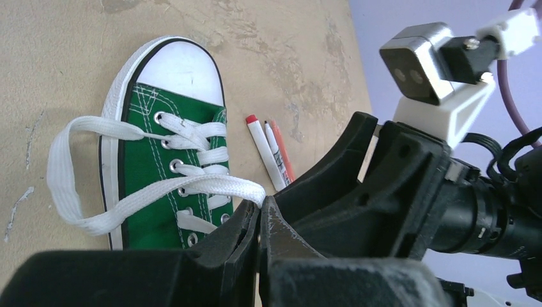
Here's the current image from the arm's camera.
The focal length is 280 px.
**Question:** Tool tip moves 0.9 in along its heading. Still short of the metal eyelet at (176, 162) afterwards?
**Answer:** yes

**Question:** Lateral shift needed to align the end effector with the metal eyelet at (176, 162)?
**Answer:** Estimate: 2.3 in to the left.

**Question:** What's the fingertip-to-target distance if the target is the shoe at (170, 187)?
**Answer:** Around 1.9 in to the shoe.

**Question:** Which direction and how far sideways to align the fingertips with the white pen at (253, 123)?
**Answer:** I'd say 0.6 in to the left.

**Question:** What is the projected distance from the fingertips to the white pen at (253, 123) along the approach direction?
**Answer:** 5.8 in in the pointing direction.

